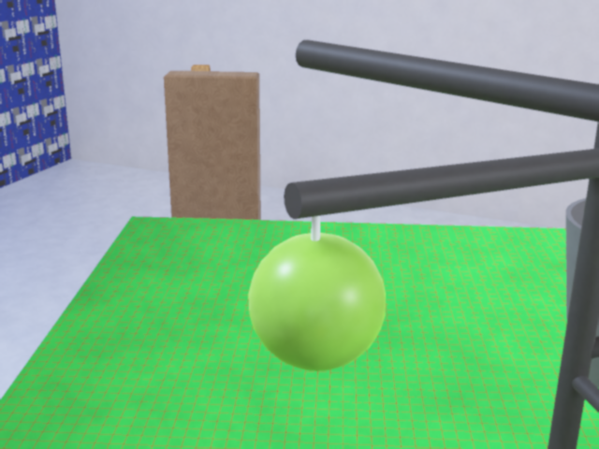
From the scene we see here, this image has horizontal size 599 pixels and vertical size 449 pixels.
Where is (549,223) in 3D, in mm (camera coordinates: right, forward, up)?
(1070, 3295, 6)

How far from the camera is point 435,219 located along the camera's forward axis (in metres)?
3.372

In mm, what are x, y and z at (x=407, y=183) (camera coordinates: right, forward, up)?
(33, 237, 13)

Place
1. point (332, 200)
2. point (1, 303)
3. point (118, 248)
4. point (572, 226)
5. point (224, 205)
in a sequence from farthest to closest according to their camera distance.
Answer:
point (1, 303) → point (224, 205) → point (118, 248) → point (572, 226) → point (332, 200)

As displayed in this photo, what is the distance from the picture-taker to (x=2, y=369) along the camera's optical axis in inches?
87.57

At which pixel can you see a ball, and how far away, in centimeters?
(316, 302), 22.0 centimeters

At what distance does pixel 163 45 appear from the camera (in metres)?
3.718

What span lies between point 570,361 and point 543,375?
0.879 ft

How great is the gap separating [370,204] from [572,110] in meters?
0.103

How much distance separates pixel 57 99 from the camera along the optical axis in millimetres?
3993

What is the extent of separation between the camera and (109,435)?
1.632 ft

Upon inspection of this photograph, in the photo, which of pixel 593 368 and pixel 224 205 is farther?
pixel 224 205

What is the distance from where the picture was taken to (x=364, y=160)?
3.522 metres

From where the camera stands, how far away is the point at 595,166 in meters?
0.277

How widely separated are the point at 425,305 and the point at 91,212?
2.929 m

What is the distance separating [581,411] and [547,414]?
21.1cm

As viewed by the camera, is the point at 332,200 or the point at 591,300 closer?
the point at 332,200

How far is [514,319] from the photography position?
0.648 meters
